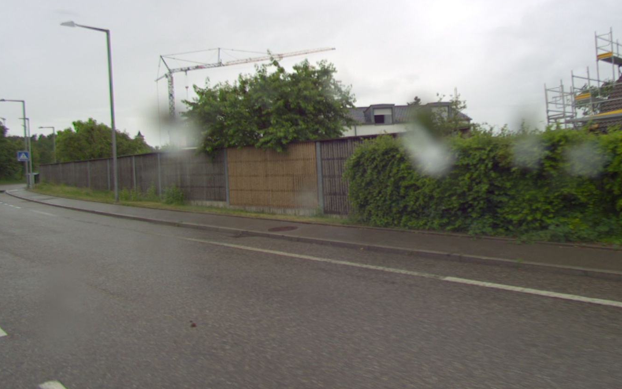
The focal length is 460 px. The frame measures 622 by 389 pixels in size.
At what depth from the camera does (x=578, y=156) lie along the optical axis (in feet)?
27.0

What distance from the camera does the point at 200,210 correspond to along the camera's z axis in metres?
19.0

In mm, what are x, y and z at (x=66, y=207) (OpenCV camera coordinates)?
(-12108, 615, 24483)

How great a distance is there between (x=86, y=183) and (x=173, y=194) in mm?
16232

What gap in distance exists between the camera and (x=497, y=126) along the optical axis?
947cm

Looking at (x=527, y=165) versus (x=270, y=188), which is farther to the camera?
(x=270, y=188)

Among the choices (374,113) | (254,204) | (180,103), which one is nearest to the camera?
(254,204)

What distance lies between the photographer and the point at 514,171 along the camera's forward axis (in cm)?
954

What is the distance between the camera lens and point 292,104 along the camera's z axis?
16.5 metres

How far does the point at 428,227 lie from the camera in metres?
10.5

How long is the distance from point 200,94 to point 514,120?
13087mm

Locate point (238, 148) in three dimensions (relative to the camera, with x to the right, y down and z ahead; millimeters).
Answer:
(-2776, -1764, 18402)

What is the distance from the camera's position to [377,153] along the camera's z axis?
11.4m

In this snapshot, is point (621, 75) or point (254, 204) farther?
point (621, 75)

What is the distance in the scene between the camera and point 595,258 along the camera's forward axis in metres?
8.14

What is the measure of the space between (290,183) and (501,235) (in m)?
8.74

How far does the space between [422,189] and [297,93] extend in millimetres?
7664

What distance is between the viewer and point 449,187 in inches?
400

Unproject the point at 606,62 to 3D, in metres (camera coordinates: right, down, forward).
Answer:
(13.81, -6.00, 20.20)

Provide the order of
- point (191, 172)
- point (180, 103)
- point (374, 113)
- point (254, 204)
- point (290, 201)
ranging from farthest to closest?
point (374, 113) > point (191, 172) > point (180, 103) > point (254, 204) > point (290, 201)

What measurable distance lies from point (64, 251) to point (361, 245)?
6675mm

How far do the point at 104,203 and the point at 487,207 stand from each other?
2097 cm
